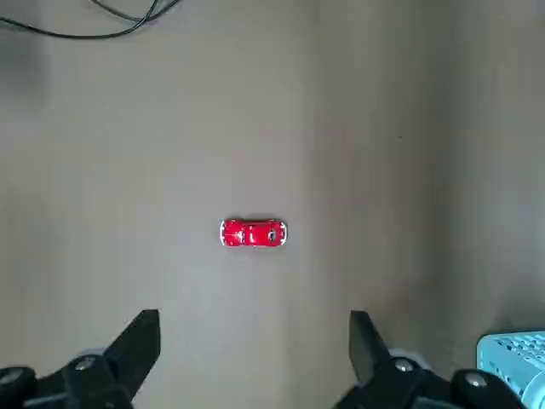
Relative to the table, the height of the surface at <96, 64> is 0.0 cm.
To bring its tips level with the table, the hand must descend 44.6 cm.
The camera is 59.6 cm above the table.
